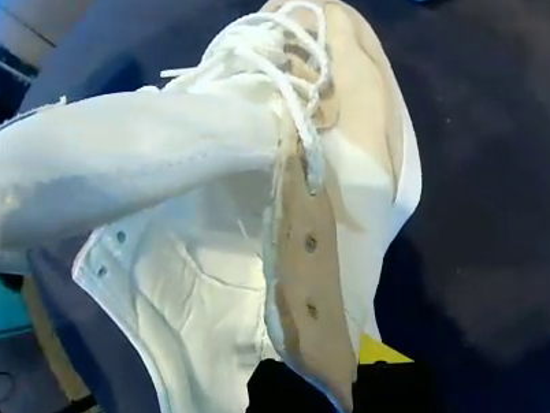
If I drew a straight line from the point at column 526, row 405 to the point at column 505, row 285, how long would it be, in centimeters? Format: JSON
=> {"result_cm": 14.1}
Estimate the camera's range to the point at column 453, row 78. In centimeters, please. Format: JSON
=> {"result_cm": 21.0}
Which is farther from the spot the photo was taken from, the point at column 148, row 56 or the point at column 526, row 405? Format: JSON
=> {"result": "point at column 148, row 56"}
10 centimetres: is the point at column 521, row 88 farther than that from the camera? Format: JSON
=> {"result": true}
